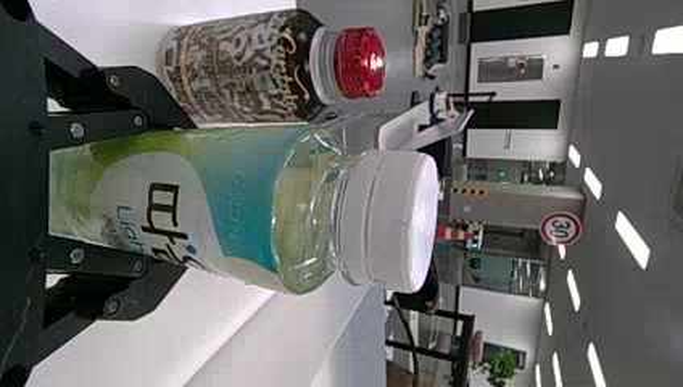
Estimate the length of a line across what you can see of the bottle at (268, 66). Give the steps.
Actual size ≈ 13.6 cm
Endpoints: (161, 68), (384, 64)
Apparent size = √((384 - 161)² + (68 - 64)²) = 223 px
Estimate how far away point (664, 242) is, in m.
3.64
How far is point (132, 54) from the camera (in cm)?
20.3
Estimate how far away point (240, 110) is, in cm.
21.1
